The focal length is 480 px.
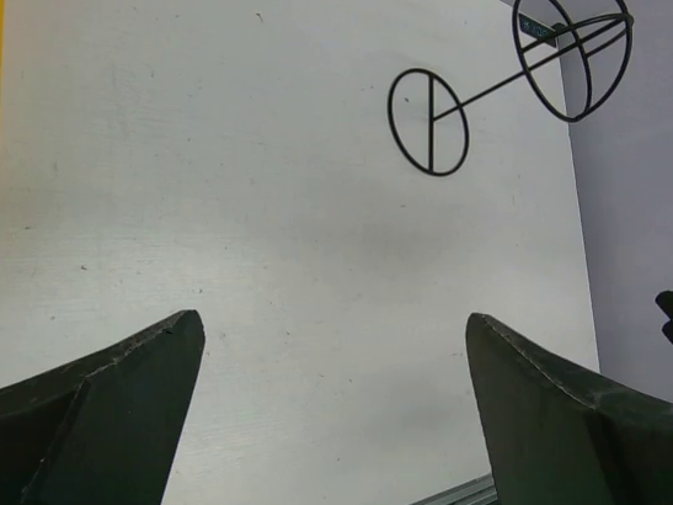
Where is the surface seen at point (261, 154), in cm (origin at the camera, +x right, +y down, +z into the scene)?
(-7.5, -9.8, 49.0)

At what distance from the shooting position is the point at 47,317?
365mm

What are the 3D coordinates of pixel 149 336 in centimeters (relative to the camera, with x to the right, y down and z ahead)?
(-4.6, 2.1, 11.9)

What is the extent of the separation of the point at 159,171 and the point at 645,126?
2.519 feet

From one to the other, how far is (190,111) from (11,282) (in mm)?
208

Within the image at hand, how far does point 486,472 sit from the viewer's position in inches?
23.65

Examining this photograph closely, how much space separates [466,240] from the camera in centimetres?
64.5

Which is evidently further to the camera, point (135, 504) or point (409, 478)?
point (409, 478)

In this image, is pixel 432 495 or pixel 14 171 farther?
pixel 432 495

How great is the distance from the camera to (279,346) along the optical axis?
46.8 centimetres

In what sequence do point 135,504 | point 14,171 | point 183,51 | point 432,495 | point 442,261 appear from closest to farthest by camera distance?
point 135,504 < point 14,171 < point 183,51 < point 432,495 < point 442,261

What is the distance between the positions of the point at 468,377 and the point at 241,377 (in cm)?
30.8

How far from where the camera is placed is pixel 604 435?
6.6 centimetres

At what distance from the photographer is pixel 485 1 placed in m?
0.75

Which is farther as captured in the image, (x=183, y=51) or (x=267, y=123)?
(x=267, y=123)

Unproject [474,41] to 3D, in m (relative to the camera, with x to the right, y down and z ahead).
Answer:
(0.206, -0.314, 0.721)

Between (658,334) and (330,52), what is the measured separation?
0.67 metres

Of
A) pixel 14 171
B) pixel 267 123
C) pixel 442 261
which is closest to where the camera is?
pixel 14 171

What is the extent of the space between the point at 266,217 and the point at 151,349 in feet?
1.22

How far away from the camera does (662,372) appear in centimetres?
75.4

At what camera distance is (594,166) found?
2.797 ft

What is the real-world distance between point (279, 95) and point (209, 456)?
1.174 feet

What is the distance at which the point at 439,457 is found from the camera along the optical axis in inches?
22.10
